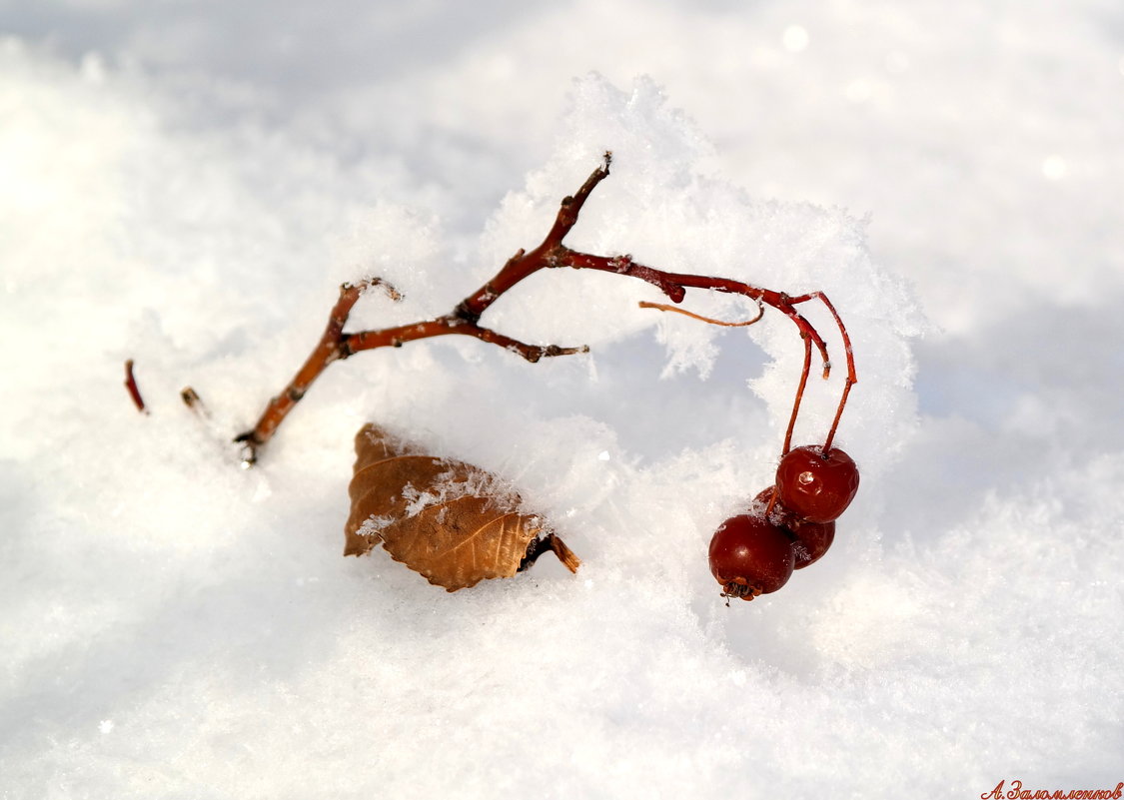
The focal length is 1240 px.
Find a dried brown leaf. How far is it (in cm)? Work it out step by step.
Position in the image: (437, 514)
Endpoints: (353, 476), (575, 568)
Apparent size = √((575 − 353)² + (568 − 476)²) = 240 px
True size ≈ 3.3 cm
Distance = focal length × true size / apparent size = 1240 × 3.3 / 240 = 17.1 cm
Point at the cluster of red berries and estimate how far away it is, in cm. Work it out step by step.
Position in the image: (784, 522)
Endpoints: (721, 593), (846, 454)
Apparent size = √((846 − 721)² + (593 − 454)²) = 187 px
True size ≈ 2.3 cm
Distance = focal length × true size / apparent size = 1240 × 2.3 / 187 = 15.3 cm
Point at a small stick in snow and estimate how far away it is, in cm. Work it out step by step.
Position in the image: (528, 351)
Endpoints: (235, 440), (819, 293)
Apparent size = √((819 − 235)² + (440 − 293)²) = 602 px
True size ≈ 7.8 cm
Distance = focal length × true size / apparent size = 1240 × 7.8 / 602 = 16.1 cm
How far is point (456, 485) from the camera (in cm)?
17.2
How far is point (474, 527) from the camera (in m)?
0.167
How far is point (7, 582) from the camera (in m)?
0.166
